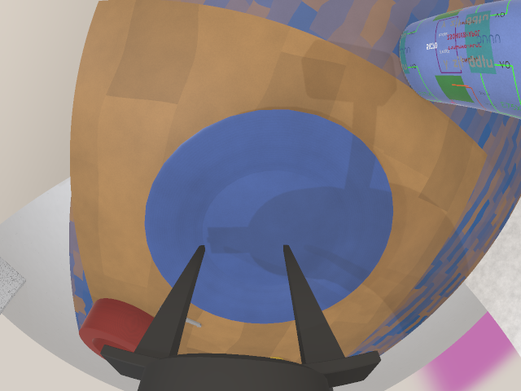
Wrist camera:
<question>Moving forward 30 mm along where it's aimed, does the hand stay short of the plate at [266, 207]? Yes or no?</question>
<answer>no</answer>
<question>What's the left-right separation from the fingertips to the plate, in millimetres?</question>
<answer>right: 17</answer>
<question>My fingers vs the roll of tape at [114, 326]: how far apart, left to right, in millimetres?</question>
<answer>left: 144</answer>
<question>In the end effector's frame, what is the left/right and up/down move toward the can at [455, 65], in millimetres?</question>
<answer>right: 116; up: 133</answer>
